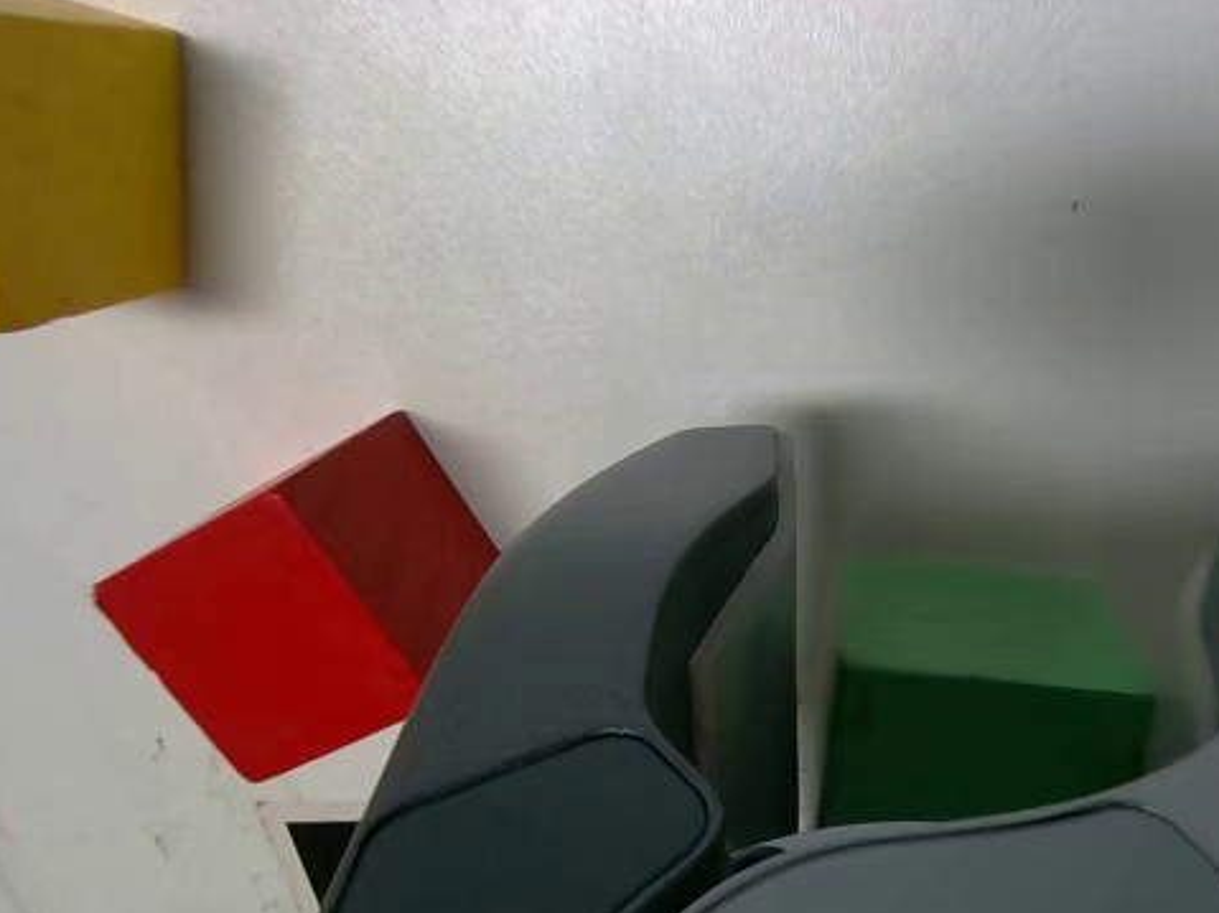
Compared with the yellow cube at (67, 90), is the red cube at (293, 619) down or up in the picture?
Down.
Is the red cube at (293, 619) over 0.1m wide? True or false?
False.
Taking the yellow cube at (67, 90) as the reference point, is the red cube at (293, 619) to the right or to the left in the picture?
Right.
